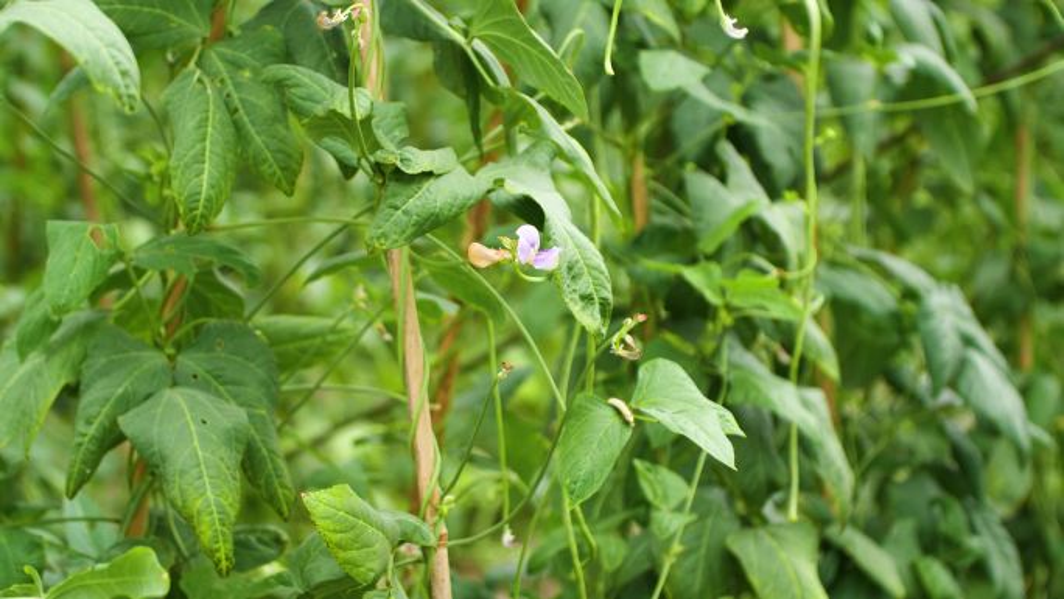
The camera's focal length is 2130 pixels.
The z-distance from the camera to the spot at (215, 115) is 91.7 cm.
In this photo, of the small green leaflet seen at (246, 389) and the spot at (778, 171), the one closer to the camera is the small green leaflet seen at (246, 389).
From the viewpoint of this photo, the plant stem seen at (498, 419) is 101.7 cm away.
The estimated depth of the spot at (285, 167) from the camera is 92.1 cm.
